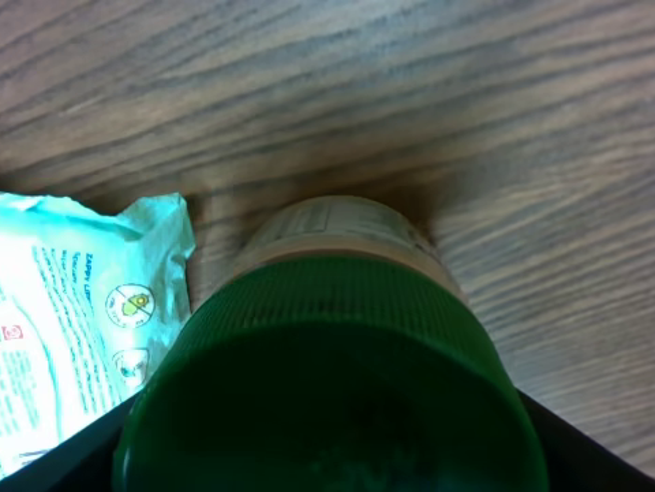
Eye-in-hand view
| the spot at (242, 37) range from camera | 13 cm. |
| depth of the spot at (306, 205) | 13 cm. |
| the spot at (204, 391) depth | 6 cm. |
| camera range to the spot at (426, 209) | 14 cm. |
